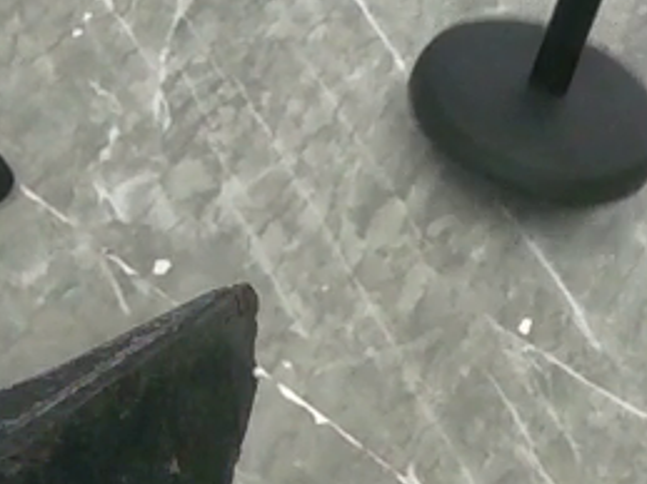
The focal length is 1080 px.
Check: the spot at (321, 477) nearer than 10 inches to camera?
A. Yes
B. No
B
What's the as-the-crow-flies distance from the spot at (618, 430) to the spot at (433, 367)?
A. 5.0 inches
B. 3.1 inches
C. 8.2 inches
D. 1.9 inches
B
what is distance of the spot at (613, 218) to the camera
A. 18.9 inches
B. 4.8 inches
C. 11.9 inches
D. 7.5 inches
A
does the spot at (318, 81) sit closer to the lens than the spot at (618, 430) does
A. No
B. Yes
A
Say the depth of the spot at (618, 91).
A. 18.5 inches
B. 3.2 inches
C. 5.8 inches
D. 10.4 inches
A
